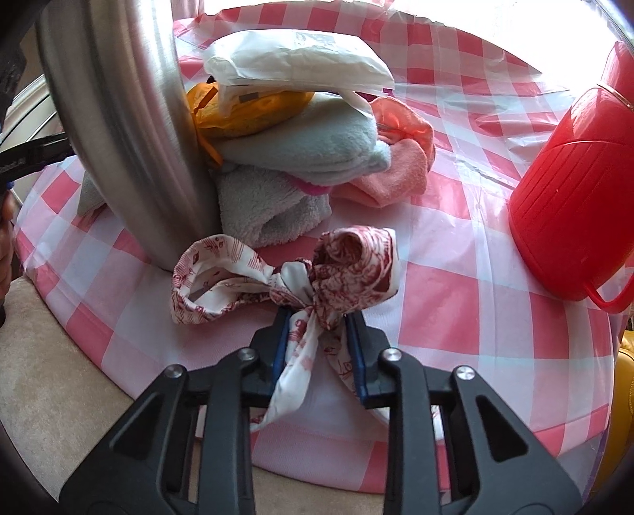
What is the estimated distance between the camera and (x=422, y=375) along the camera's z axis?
6.6 cm

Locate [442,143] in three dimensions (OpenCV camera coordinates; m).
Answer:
(0.146, -0.124, 0.247)

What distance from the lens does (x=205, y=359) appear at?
110 millimetres

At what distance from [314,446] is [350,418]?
2.3 centimetres

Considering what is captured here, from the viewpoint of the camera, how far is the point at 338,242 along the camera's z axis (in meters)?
0.092

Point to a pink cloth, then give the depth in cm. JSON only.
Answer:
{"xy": [396, 166], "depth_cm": 15.4}

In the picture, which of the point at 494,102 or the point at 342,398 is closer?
the point at 342,398

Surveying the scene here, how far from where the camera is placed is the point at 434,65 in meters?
0.330

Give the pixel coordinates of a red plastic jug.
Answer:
[571,190]

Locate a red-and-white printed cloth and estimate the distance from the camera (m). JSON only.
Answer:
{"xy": [349, 266], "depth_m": 0.089}

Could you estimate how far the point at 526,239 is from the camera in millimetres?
147

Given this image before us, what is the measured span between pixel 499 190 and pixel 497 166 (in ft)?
0.206

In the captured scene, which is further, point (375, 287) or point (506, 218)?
point (506, 218)

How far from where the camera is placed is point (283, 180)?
128 millimetres

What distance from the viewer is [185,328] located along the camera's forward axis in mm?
118

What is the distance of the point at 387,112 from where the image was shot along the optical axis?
0.161 meters

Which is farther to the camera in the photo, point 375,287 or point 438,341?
point 438,341

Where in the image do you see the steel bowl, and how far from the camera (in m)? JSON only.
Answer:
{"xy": [127, 127], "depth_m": 0.062}

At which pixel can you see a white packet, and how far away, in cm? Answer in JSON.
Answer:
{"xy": [297, 60], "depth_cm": 8.4}

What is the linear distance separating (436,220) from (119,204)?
20.4 cm

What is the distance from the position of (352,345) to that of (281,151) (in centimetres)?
9.1

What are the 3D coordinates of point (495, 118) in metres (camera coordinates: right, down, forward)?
(0.286, -0.210, 0.281)
